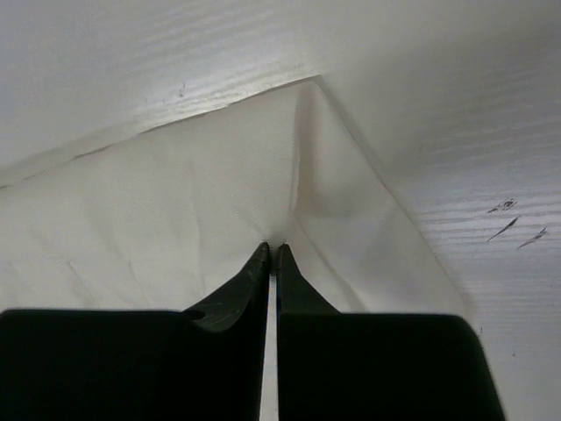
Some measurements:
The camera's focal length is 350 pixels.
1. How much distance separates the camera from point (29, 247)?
approx. 9.0 inches
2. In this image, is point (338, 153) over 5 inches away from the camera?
yep
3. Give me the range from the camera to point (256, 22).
approx. 5.4 inches
